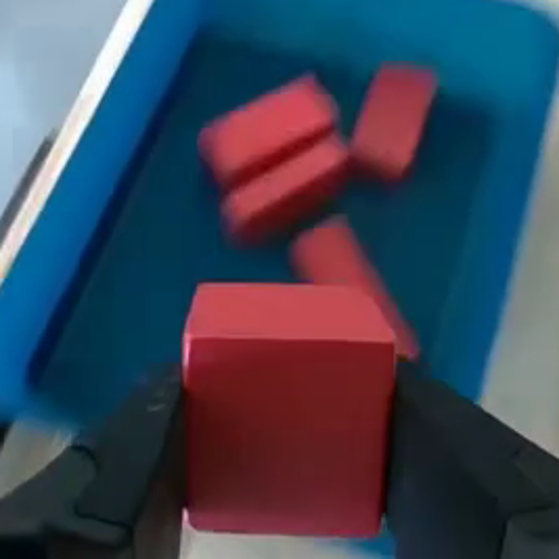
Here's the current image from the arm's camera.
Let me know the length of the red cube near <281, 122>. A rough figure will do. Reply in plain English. Lengthwise, the red cube near <281, 122> comes in at around 67 mm.
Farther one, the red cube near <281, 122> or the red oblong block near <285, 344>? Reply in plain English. Checking the red cube near <281, 122> against the red oblong block near <285, 344>, the farther from the camera turns out to be the red cube.
